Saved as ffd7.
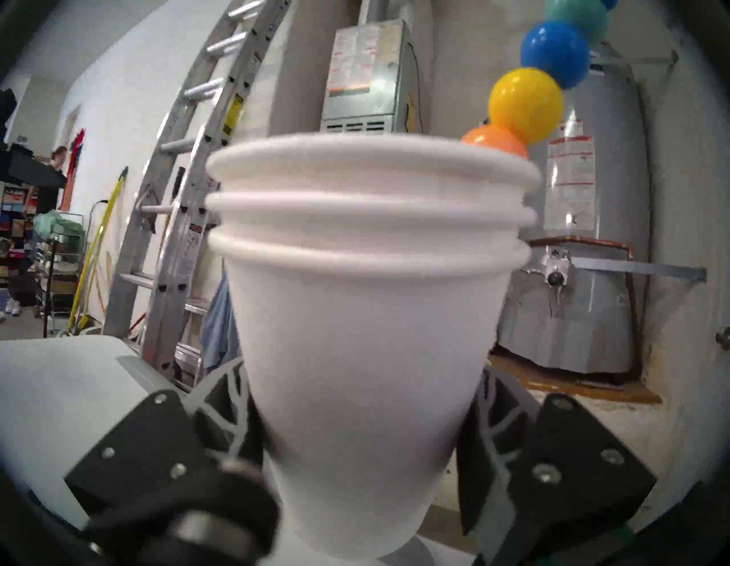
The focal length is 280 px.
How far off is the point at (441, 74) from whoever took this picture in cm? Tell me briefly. Approximately 171.9 cm.
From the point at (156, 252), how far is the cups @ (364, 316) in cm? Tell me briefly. Roughly 190.7 cm.
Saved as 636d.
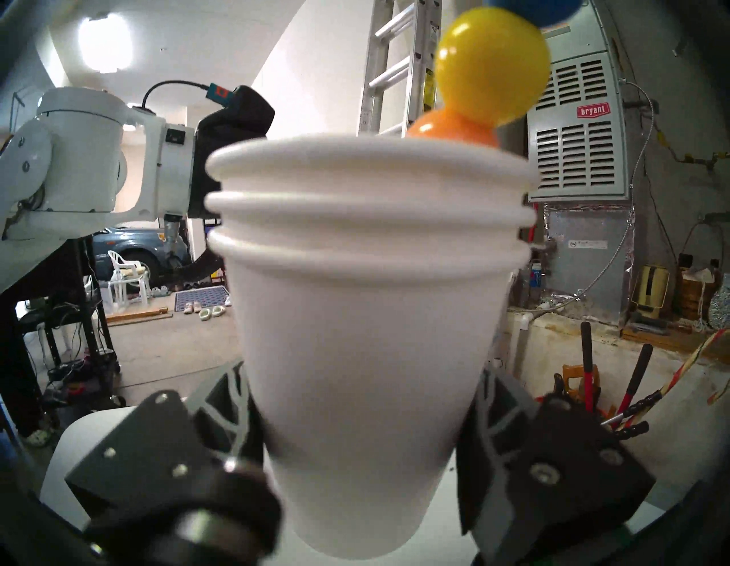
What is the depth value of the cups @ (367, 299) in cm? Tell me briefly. Maybe 4.8 cm.
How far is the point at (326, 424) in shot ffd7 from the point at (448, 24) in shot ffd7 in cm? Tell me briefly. About 253.4 cm, straight-line.
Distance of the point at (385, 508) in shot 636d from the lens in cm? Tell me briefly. Depth: 7.3 cm.
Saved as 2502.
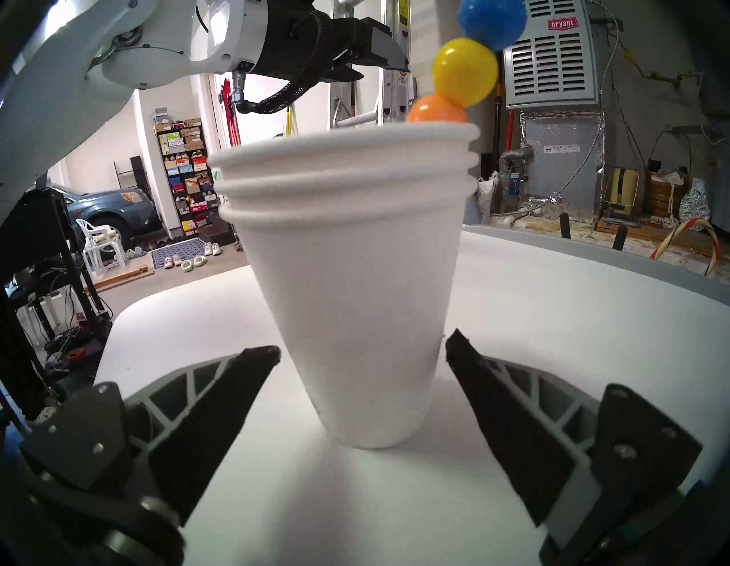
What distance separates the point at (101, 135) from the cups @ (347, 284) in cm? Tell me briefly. Estimated: 710.5 cm.
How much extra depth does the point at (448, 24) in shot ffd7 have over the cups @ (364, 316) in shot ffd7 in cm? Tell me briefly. 164.1 cm behind.
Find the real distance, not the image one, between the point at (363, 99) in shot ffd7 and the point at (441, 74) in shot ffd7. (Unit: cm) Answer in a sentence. My estimate is 100.5 cm.
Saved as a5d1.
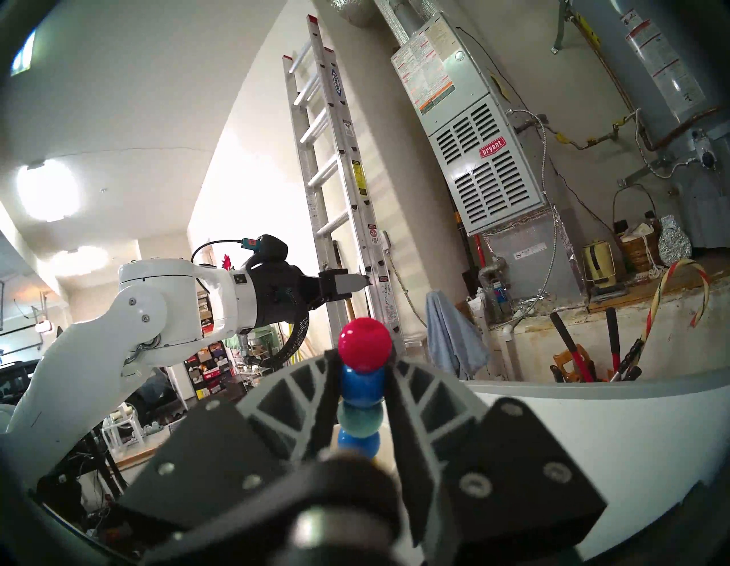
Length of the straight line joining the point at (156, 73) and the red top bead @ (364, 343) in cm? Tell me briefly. Around 295.2 cm.
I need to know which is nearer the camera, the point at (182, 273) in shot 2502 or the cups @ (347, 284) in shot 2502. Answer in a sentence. The cups @ (347, 284) in shot 2502 is closest.
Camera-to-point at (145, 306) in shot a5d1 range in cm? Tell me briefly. Roughly 21.9 cm from the viewpoint.
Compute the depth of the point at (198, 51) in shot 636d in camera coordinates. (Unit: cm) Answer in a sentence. The camera is 281.0 cm from the point at (198, 51) in shot 636d.
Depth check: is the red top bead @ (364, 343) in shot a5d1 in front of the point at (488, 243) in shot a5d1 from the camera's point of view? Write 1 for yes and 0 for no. 1
